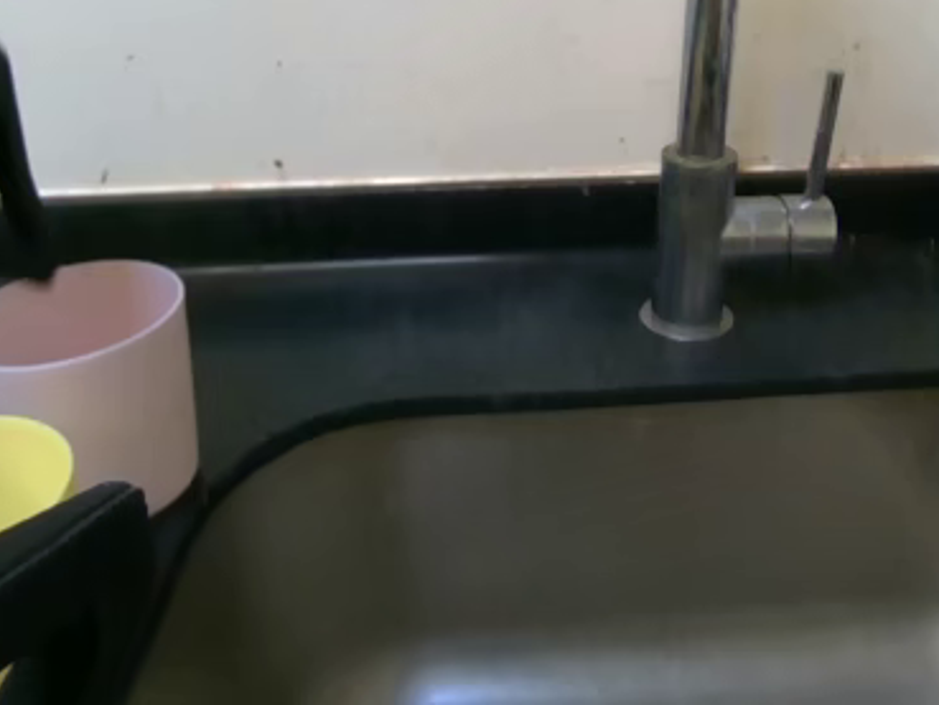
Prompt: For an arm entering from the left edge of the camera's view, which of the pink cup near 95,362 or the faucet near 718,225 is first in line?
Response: the pink cup

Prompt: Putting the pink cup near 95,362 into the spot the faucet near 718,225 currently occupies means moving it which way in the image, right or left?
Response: right

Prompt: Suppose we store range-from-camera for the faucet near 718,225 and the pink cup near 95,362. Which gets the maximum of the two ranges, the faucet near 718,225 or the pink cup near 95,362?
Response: the faucet

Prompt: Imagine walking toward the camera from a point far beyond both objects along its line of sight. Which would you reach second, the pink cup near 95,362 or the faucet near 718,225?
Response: the pink cup

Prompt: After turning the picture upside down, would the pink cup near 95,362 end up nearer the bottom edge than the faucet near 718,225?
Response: no

